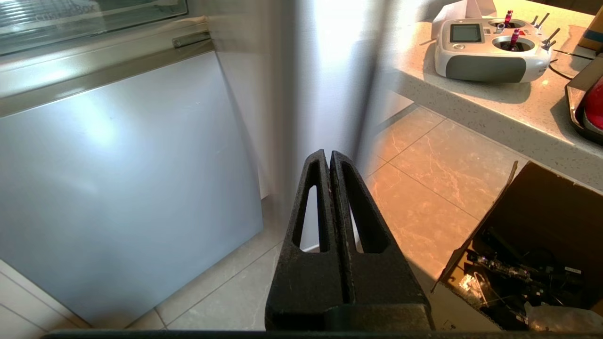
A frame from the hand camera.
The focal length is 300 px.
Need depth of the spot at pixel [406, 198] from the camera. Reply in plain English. Its depth is about 135.9 cm.
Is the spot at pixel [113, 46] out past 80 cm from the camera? no
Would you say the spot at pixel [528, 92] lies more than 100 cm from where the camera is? no
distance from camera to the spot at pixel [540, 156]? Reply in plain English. Around 40.6 cm.
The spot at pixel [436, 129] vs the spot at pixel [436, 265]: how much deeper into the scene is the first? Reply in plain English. It's 56.6 cm deeper.
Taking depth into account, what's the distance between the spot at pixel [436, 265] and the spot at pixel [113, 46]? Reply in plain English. Close to 119.3 cm.
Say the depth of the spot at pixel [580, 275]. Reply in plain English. That's 104.9 cm.
